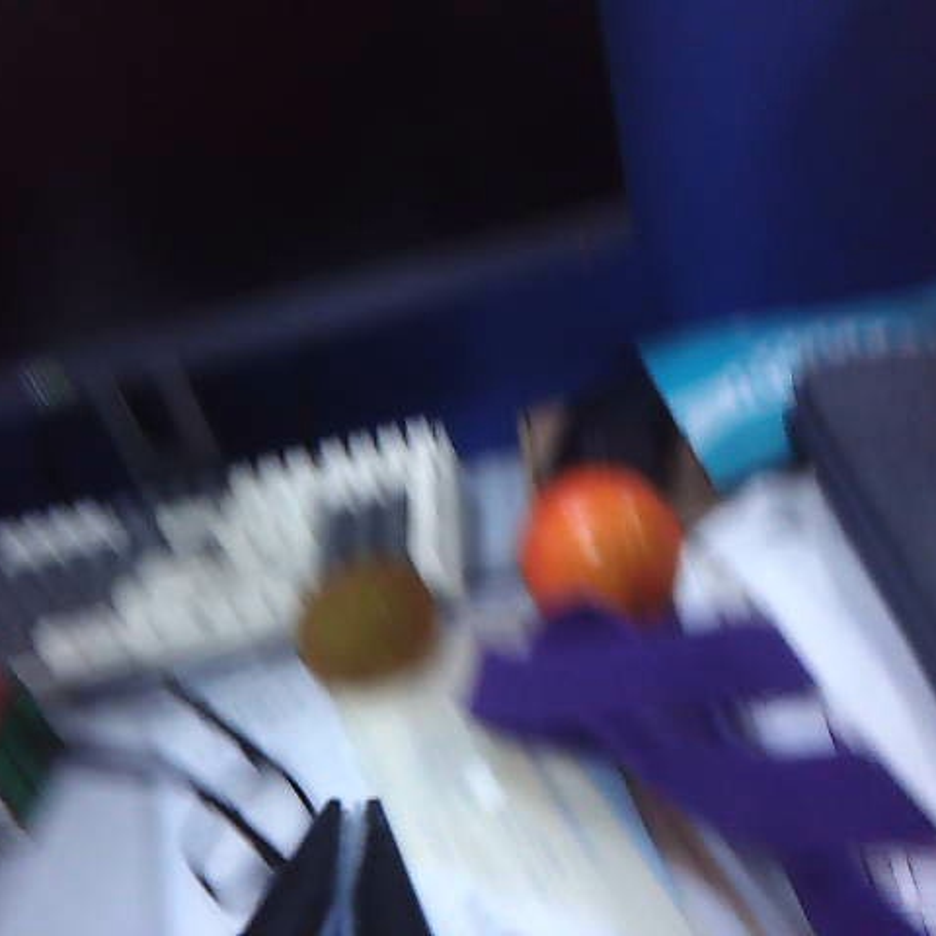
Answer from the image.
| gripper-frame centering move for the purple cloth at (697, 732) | right: 9.6 centimetres, down: 15.7 centimetres |
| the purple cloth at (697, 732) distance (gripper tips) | 23.9 centimetres |
